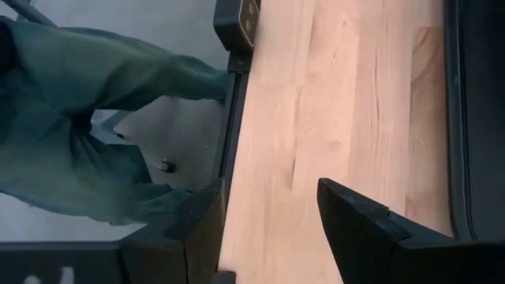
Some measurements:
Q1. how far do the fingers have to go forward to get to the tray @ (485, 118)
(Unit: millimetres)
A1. About 101 mm

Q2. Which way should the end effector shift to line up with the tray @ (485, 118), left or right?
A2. Right

